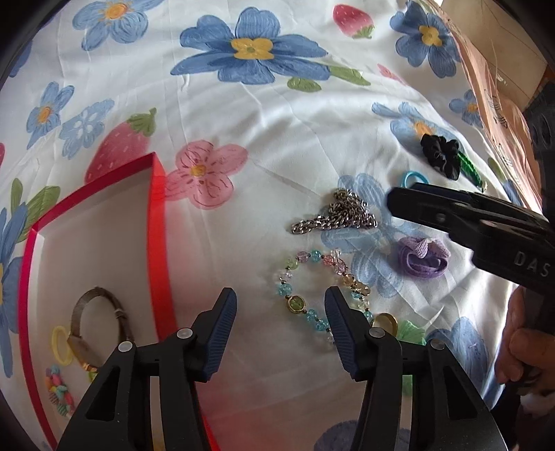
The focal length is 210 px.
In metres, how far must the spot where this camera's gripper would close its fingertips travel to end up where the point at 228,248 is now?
0.048

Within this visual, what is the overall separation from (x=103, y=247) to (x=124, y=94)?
26.1 cm

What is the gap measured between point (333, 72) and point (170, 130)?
28.8cm

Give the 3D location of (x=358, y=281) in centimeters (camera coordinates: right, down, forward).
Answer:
(5.4, 3.1, 14.0)

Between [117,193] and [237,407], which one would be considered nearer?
[237,407]

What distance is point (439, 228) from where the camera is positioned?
3.83 inches

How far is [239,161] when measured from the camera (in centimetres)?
17.7

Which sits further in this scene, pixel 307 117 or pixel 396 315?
pixel 307 117

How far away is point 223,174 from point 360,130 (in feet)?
0.499

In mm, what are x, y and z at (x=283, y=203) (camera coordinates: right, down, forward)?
(2, -26, 163)

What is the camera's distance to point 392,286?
0.140 meters

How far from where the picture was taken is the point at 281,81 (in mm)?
246

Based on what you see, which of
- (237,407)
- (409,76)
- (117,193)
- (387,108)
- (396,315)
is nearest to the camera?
(237,407)

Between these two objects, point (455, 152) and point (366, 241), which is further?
point (455, 152)

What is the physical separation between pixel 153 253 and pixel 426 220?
0.163 metres

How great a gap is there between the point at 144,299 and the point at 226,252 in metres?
0.069

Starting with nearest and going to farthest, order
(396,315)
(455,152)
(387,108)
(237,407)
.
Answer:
1. (237,407)
2. (396,315)
3. (455,152)
4. (387,108)

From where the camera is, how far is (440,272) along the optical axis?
0.140 m

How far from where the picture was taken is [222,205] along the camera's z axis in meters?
0.160

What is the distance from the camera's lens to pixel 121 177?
0.506 feet

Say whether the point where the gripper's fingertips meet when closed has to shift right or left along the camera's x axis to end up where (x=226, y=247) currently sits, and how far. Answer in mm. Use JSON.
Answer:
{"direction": "left", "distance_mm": 38}

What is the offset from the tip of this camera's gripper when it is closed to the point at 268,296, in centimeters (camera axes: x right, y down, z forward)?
(-0.8, 0.3, 0.2)

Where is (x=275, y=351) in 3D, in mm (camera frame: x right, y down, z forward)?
(-3, 68, 116)

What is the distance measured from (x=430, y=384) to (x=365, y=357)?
27 millimetres

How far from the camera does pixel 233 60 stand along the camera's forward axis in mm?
264

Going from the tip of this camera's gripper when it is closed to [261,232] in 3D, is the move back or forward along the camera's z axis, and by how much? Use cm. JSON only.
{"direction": "forward", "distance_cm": 2.1}

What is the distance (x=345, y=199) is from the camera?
0.168 meters
